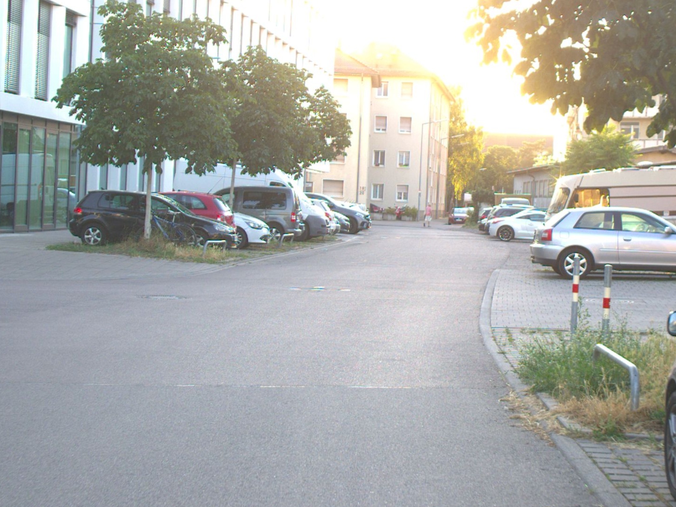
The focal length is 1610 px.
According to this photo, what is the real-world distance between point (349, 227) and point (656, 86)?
48.6 metres

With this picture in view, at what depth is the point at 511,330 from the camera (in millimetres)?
20040

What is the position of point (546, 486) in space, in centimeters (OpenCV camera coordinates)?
(120, 134, 932)

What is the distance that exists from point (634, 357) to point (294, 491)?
573 cm

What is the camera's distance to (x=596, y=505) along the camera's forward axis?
8.74 meters

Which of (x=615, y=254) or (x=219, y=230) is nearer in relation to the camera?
(x=615, y=254)

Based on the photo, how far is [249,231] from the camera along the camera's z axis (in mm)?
43590

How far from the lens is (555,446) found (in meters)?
10.8

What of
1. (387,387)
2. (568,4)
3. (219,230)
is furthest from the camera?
(219,230)

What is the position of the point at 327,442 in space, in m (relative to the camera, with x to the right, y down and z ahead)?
(-0.07, 1.25, 10.77)

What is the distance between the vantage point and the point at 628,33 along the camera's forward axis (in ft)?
35.7

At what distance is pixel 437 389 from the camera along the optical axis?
13.9 metres

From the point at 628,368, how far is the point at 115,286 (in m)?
16.6

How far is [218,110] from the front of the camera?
3710 centimetres

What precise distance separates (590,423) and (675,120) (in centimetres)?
248

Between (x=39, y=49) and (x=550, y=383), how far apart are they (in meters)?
34.7

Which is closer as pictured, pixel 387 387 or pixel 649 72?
pixel 649 72

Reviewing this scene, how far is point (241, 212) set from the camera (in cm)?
4299

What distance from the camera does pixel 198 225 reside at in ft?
125

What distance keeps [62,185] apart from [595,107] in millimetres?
38351

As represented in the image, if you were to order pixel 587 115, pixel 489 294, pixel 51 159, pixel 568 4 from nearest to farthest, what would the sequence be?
1. pixel 568 4
2. pixel 587 115
3. pixel 489 294
4. pixel 51 159

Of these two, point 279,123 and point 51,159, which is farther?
point 51,159

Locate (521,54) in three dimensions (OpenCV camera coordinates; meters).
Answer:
(1.35, -1.45, 11.82)
